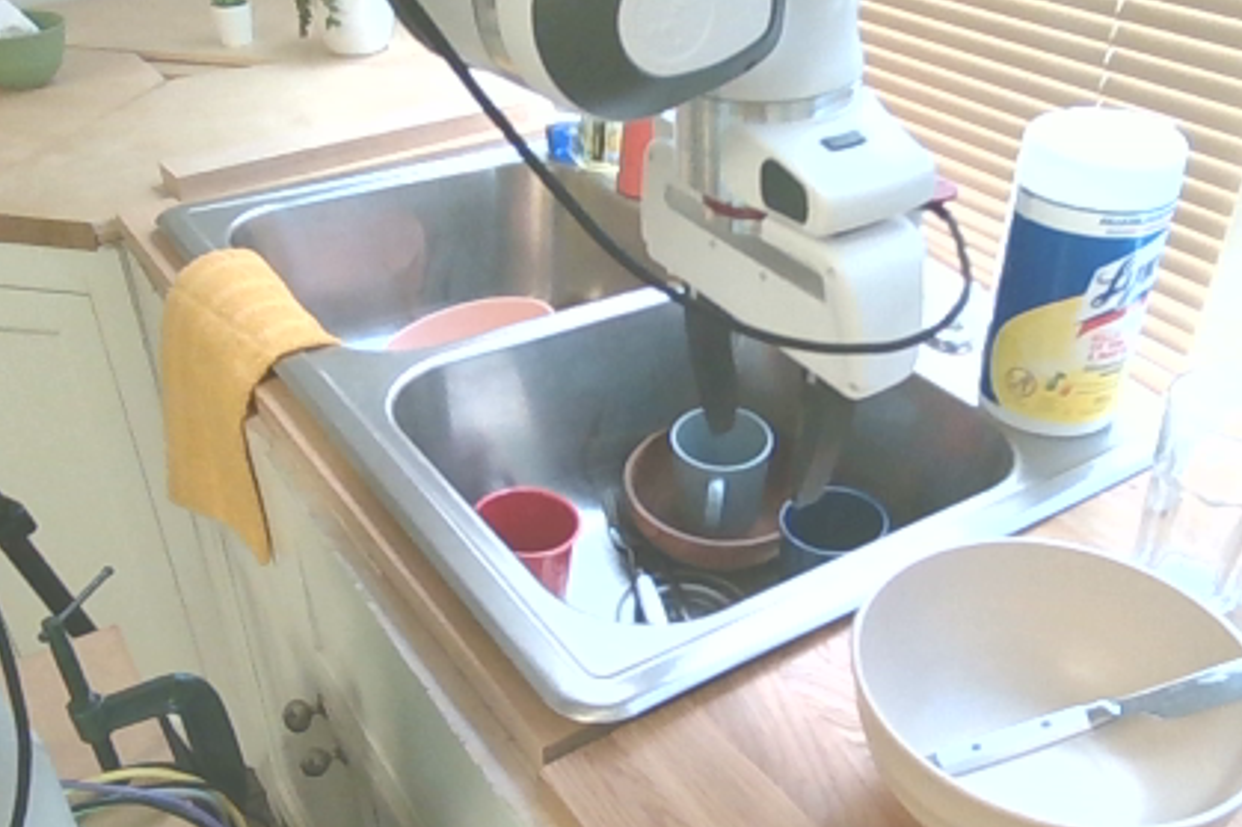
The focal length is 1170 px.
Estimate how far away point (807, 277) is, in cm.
54.5
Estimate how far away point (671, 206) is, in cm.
63.2
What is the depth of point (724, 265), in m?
0.604
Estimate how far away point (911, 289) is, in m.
0.520
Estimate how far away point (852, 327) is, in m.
0.518
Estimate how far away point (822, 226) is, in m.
0.495
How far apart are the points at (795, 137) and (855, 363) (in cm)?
10.2
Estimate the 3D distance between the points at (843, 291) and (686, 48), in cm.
12.7
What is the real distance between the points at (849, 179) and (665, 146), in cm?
15.0
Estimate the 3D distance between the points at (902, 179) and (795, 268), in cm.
6.9
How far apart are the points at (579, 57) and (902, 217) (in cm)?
16.8
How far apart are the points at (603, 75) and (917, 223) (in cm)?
16.3
